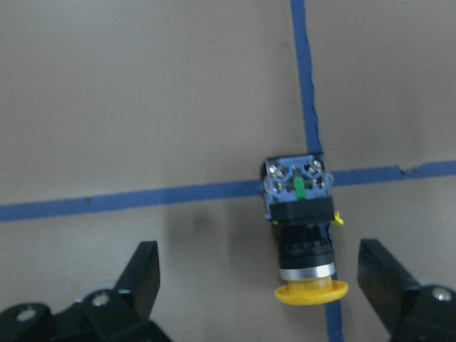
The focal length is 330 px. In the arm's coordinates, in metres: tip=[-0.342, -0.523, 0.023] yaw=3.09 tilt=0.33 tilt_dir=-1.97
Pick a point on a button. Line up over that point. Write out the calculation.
Button: pixel (303, 227)
Where the gripper would land: (246, 241)
Gap right in the image ≈ 0.026 m
Gap up in the image ≈ 0.009 m
Image right, in the arm's axes = (cos(yaw), sin(yaw)) = (cos(3.09), sin(3.09)) = (-0.999, 0.052)
Image up, in the arm's axes = (-sin(yaw), cos(yaw)) = (-0.052, -0.999)
Move = gap right × image right + gap up × image up = 0.026 × (-0.999, 0.052) + 0.009 × (-0.052, -0.999) = (-0.026, -0.008) m
Goal = tip + move = (-0.342, -0.523) + (-0.026, -0.008) = (-0.368, -0.531) m
Length of the move = √((-0.026)² + (-0.008)²) = 0.027 m
Lined up already (within 0.02 m)? 0.027 ≥ 0.02, so no
